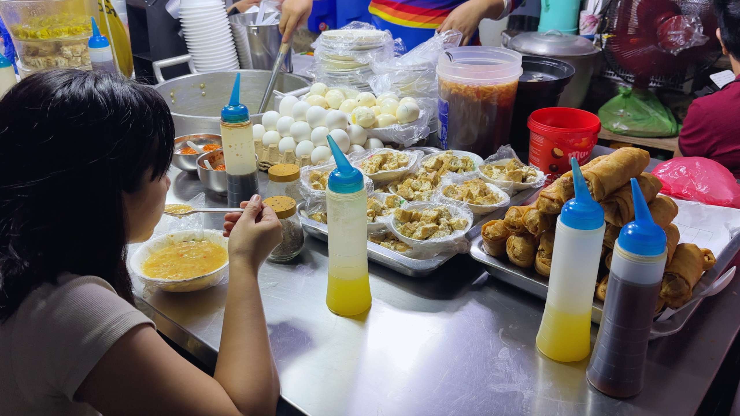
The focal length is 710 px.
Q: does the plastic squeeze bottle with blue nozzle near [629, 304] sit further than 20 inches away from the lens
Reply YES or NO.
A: YES
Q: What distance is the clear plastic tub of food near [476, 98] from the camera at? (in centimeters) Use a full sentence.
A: The clear plastic tub of food near [476, 98] appears at a camera distance of 133.2 centimeters.
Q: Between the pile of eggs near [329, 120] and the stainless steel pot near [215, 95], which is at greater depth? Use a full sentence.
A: For the pile of eggs near [329, 120] versus the stainless steel pot near [215, 95], the deeper object is the stainless steel pot.
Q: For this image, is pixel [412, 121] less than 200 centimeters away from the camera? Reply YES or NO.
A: YES
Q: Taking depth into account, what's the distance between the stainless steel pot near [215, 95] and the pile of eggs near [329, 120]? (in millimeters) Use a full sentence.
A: The estimated distance from the pile of eggs near [329, 120] to the stainless steel pot near [215, 95] is 489 millimeters.
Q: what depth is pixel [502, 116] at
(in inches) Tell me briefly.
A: Looking through the camera, pixel [502, 116] is about 53.4 inches away.
